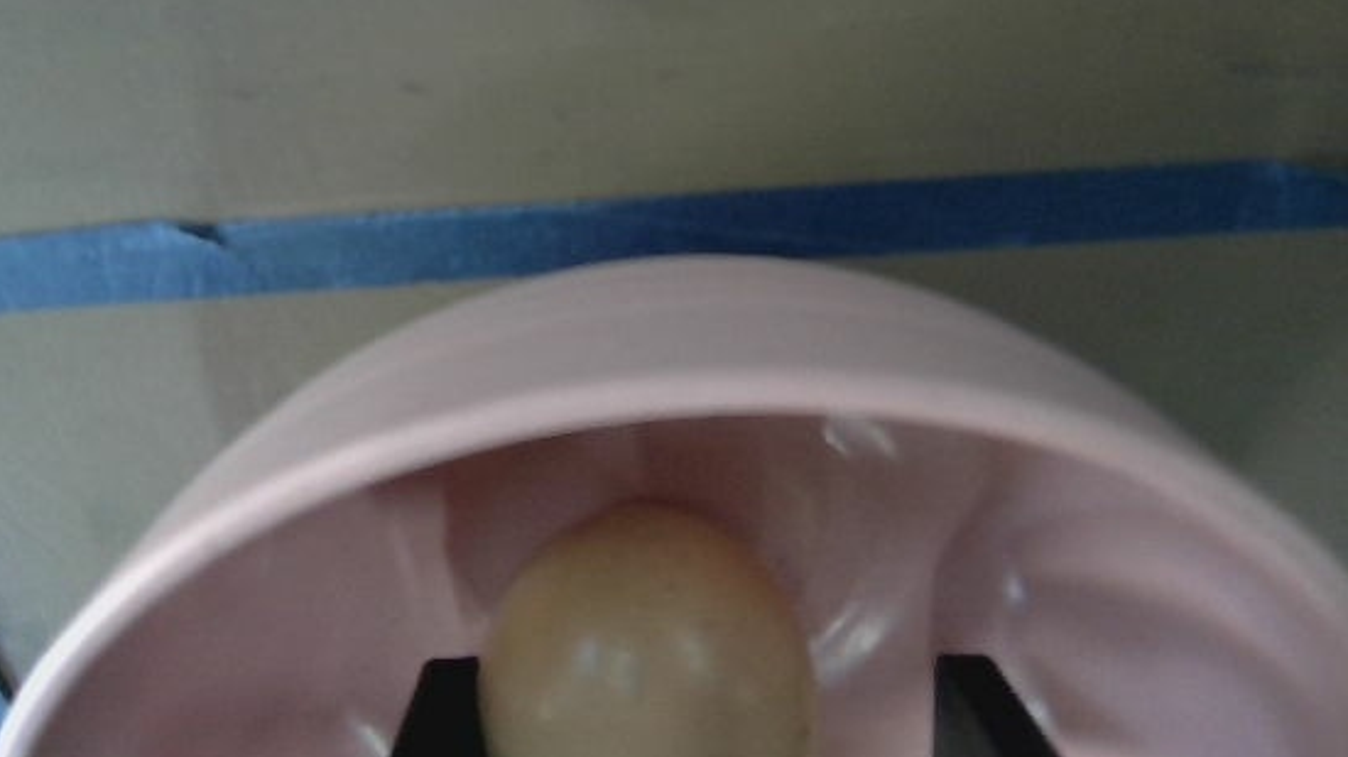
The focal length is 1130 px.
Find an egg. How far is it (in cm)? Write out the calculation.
Pixel: (645, 665)
Edges: (481, 696), (814, 696)
Apparent size = 814 − 481 = 333 px
Actual size ≈ 3.9 cm
Distance from the camera = focal length × actual size / apparent size = 1130 × 3.9 / 333 = 13.2 cm
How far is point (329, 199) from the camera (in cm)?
12.7
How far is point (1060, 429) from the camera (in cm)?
8.0
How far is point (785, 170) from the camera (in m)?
0.127
